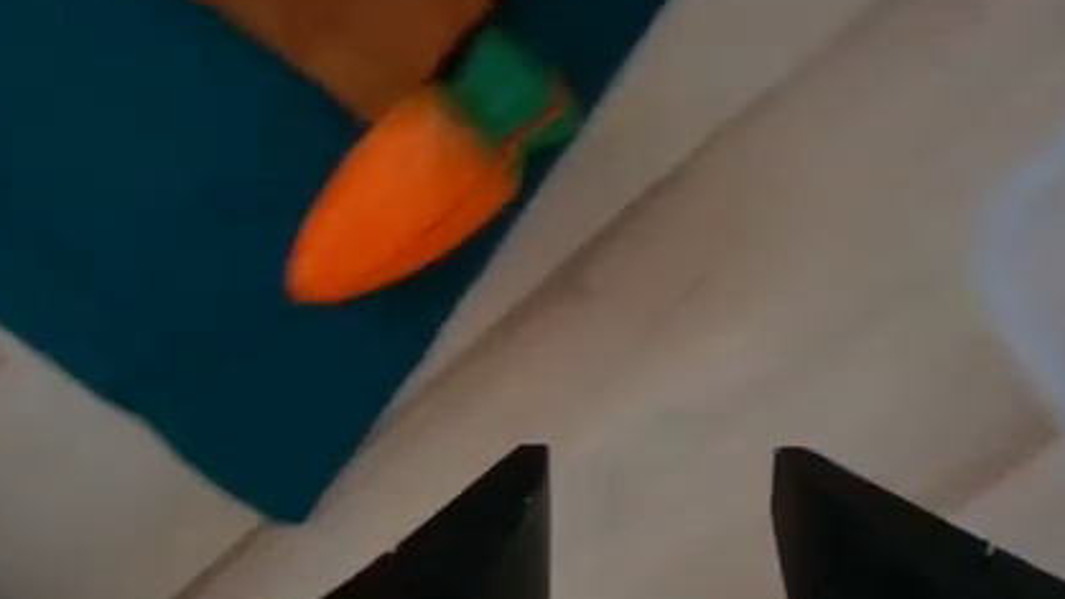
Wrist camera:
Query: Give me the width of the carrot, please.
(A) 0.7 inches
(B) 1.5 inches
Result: (B)
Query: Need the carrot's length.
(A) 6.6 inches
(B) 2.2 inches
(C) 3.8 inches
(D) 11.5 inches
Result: (C)
